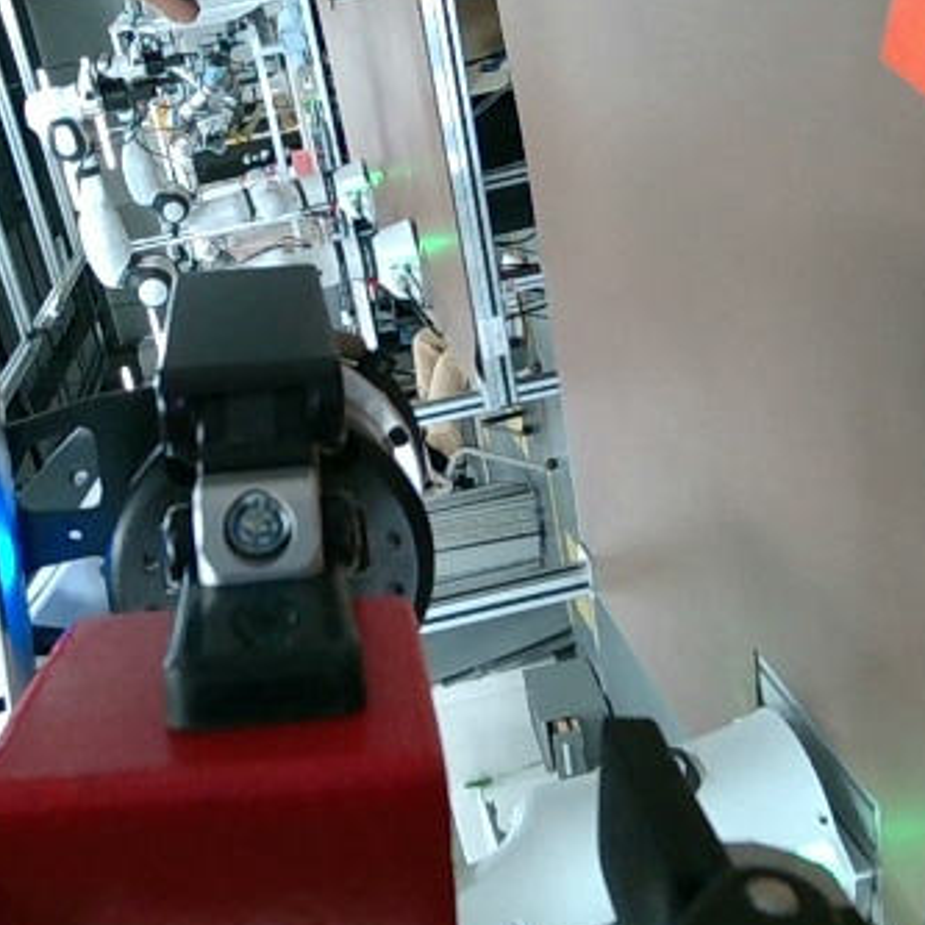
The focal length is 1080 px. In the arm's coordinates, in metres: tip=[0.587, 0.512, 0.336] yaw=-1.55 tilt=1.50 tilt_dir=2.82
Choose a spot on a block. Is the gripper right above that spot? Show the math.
Block: at (218, 845)
Going straight down, the gripper lands: right of the picture
Gap right in the picture ≈ 0.003 m
Gap up in the picture ≈ 0.052 m
Picture right, in the arm's axes = (cos(yaw), sin(yaw)) = (cos(-1.55), sin(-1.55)) = (0.021, -1.000)
Picture up, in the arm's axes = (-sin(yaw), cos(yaw)) = (1.000, 0.021)
Move = gap right × picture right + gap up × picture up = 0.003 × (0.021, -1.000) + 0.052 × (1.000, 0.021) = (0.052, -0.002) m
Goal = tip + move = (0.587, 0.512) + (0.052, -0.002) = (0.639, 0.510) m
Distance to move = √(0.052² + (-0.002)²) = 0.052 m
Lined up (within 0.02 m)? 0.052 ≥ 0.02, so no
